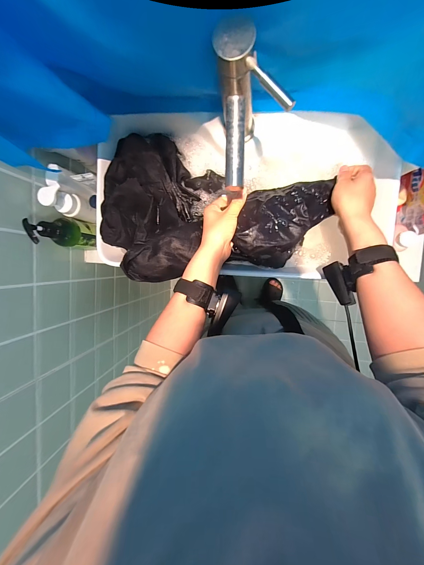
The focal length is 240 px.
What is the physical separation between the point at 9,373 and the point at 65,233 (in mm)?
279

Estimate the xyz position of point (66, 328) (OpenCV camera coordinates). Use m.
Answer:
(-0.352, 0.110, 0.575)

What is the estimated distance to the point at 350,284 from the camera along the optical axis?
1.185 ft

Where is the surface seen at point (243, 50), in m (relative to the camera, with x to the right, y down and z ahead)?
(0.033, -0.238, 0.244)

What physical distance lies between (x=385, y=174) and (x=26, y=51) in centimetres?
54.8

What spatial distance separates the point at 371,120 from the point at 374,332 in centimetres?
30.8

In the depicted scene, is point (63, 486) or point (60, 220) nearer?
point (63, 486)

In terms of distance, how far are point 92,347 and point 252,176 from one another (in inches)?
24.23

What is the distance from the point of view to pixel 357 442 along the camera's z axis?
0.164m

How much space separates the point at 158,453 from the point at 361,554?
0.416 feet

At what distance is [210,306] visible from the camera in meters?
0.364

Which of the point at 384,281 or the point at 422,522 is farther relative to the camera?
the point at 384,281

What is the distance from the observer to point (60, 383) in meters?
0.567

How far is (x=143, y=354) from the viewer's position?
0.313 metres

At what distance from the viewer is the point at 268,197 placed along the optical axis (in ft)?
1.330

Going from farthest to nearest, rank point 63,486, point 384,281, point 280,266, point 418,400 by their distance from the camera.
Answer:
1. point 280,266
2. point 384,281
3. point 418,400
4. point 63,486

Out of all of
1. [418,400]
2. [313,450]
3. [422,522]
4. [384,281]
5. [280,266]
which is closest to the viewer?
[422,522]

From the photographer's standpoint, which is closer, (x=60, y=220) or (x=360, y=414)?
(x=360, y=414)

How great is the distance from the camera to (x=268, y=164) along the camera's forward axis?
0.467 metres

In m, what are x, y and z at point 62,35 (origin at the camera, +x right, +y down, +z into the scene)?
(-0.189, -0.312, 0.301)

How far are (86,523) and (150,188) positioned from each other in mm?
435

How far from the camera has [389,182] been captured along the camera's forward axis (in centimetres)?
40.2

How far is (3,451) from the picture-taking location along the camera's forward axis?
43.7 centimetres
